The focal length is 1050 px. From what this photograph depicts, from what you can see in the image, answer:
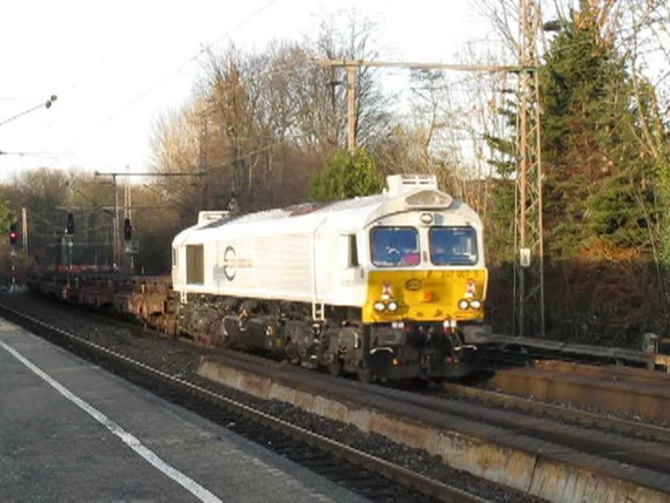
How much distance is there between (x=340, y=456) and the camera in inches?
472

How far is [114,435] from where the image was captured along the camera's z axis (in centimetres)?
1274

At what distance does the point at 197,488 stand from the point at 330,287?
30.8 feet

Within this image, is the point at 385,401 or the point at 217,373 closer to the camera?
the point at 385,401

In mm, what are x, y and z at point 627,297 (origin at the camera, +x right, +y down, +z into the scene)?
(7941, 1254, 28609)

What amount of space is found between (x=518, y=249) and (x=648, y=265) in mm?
3418

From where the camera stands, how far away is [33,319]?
140 feet

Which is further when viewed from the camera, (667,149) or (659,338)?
(667,149)

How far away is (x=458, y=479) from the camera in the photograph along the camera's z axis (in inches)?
415

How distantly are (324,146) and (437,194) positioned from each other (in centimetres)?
3707

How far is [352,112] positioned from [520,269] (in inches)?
255

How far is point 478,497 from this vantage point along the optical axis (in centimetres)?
936

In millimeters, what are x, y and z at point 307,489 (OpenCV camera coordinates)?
(-256, 2185, 9672)

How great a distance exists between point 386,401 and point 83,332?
22831mm

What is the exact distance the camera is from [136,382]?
20625mm

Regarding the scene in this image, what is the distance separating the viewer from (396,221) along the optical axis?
18.3 m

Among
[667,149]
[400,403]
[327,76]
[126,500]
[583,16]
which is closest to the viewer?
[126,500]

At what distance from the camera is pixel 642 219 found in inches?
1167

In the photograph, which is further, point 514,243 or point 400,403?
point 514,243

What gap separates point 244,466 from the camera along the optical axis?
10.8 metres

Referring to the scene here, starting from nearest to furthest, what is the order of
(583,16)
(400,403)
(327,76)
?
1. (400,403)
2. (583,16)
3. (327,76)

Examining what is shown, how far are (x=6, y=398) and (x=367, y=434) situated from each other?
6.26 meters

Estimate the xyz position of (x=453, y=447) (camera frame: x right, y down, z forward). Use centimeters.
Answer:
(126, 208, 1122)
